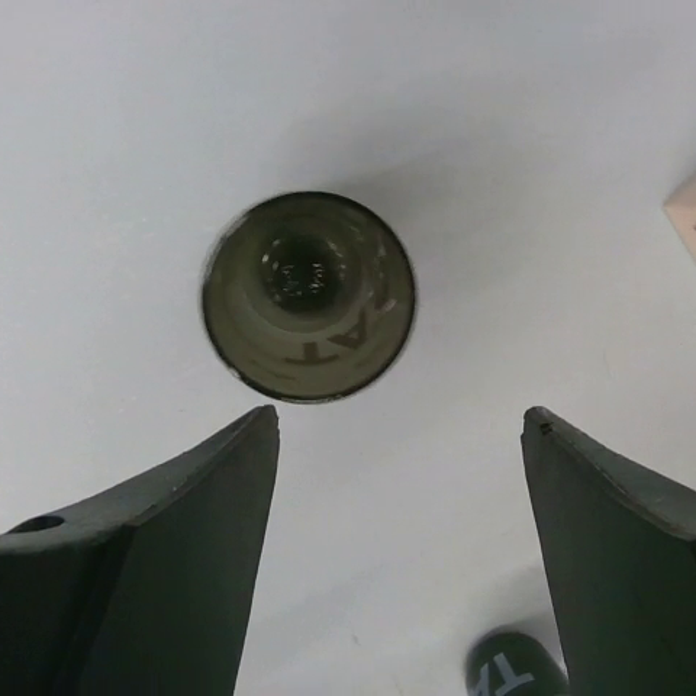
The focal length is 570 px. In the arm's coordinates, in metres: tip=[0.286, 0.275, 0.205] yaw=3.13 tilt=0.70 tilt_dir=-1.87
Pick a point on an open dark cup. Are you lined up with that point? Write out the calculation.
Open dark cup: pixel (308, 297)
Going straight down, the gripper lands at: (328, 312)
Gap right in the image ≈ -0.011 m
Gap up in the image ≈ 0.008 m
Image right, in the arm's axes = (cos(yaw), sin(yaw)) = (cos(3.13), sin(3.13)) = (-1.000, 0.012)
Image up, in the arm's axes = (-sin(yaw), cos(yaw)) = (-0.012, -1.000)
Move = gap right × image right + gap up × image up = -0.011 × (-1.000, 0.012) + 0.008 × (-0.012, -1.000) = (0.011, -0.008) m
New position = tip + move = (0.286, 0.275) + (0.011, -0.008) = (0.297, 0.267) m
Length of the move = √(0.011² + (-0.008)²) = 0.014 m
Lined up (within 0.02 m)? 0.014 < 0.02, so yes
